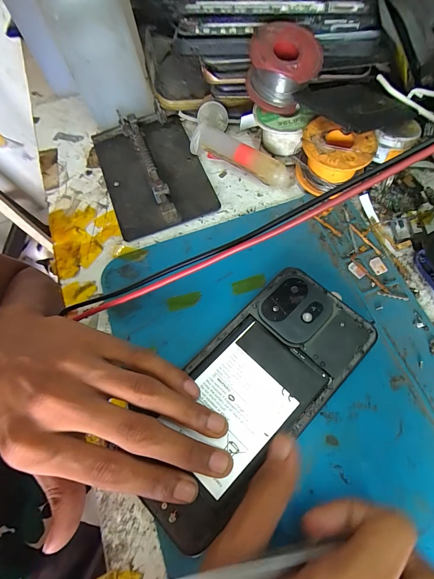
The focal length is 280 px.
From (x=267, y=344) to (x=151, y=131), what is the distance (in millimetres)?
220

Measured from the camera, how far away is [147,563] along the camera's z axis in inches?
5.34

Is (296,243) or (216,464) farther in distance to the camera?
(296,243)

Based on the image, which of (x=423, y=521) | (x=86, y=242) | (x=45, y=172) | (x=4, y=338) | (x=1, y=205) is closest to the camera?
(x=423, y=521)

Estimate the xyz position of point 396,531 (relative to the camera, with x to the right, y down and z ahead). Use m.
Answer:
(0.073, 0.098, 0.100)

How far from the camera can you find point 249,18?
23.6cm

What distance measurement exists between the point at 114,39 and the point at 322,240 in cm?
21.4

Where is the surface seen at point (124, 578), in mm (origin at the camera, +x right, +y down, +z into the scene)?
(-47, 146, 134)

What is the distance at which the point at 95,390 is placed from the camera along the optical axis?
15.1 centimetres

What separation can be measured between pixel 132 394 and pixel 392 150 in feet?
0.808

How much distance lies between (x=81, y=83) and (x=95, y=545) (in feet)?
1.467

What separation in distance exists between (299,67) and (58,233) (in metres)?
0.215

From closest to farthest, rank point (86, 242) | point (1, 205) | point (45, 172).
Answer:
point (86, 242)
point (45, 172)
point (1, 205)

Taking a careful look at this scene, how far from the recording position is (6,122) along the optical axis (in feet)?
4.120

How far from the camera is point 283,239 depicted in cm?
21.1

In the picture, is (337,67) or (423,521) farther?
(337,67)

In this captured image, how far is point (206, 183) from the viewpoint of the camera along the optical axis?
0.246 meters

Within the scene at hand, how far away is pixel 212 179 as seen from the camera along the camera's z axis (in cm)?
25.0

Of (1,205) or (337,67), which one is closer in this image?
(337,67)

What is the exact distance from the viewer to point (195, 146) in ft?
0.824

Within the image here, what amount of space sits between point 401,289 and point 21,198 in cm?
173.3

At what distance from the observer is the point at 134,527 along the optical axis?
14.4 cm

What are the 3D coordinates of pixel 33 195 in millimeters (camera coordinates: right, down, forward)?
(-876, -439, 1515)
